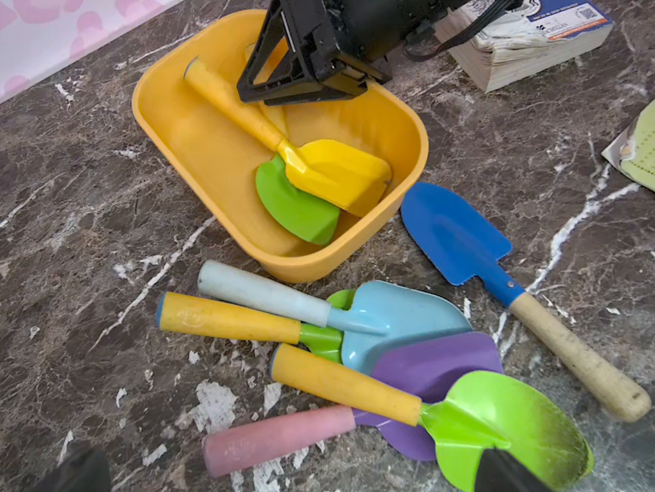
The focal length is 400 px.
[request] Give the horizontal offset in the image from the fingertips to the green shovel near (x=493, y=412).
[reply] right 4.9 in
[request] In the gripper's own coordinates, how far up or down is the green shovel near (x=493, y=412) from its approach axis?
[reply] down 4.3 in
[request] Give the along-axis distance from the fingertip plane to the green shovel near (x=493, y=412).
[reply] 4.4 in
